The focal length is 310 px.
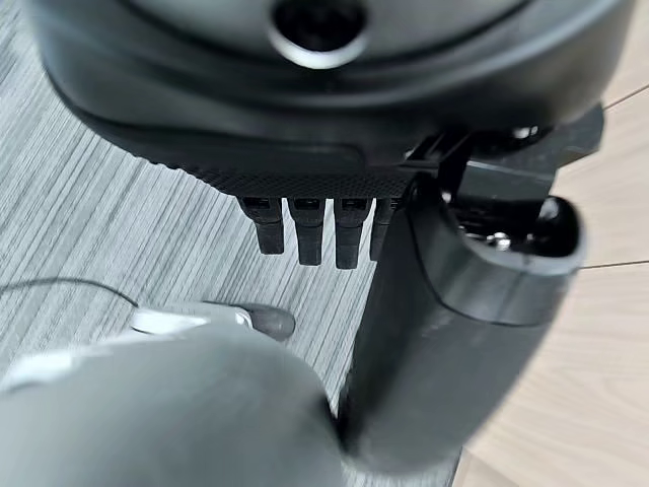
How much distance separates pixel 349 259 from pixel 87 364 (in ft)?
0.440

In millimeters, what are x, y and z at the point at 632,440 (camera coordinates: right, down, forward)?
(371, 234, 375)

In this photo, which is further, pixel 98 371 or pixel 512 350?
pixel 98 371

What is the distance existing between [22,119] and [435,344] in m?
0.746

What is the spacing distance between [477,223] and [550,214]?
0.014 m

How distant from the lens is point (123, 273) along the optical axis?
0.528m

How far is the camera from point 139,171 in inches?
21.52

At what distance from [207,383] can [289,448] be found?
0.121 ft

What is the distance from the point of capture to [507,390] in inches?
2.85

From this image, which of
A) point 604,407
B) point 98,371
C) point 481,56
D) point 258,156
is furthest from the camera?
point 604,407

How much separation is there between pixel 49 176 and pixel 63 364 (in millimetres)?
580

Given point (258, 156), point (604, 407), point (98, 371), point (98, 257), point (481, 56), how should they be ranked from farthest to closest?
point (98, 257), point (604, 407), point (98, 371), point (258, 156), point (481, 56)

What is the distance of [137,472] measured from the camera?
7.8cm

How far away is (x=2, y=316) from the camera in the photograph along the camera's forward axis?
48.0cm

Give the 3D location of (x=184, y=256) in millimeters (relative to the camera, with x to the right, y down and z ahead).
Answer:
(-278, 2, 553)

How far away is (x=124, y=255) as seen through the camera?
1.742 ft

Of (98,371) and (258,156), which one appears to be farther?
(98,371)

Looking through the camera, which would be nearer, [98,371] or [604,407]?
[98,371]

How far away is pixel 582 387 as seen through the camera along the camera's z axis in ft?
1.525

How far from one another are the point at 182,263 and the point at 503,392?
0.576m

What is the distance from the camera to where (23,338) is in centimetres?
48.5

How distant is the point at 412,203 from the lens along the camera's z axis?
6.2cm

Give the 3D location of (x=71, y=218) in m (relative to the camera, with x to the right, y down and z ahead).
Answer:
(-0.451, -0.061, 0.517)
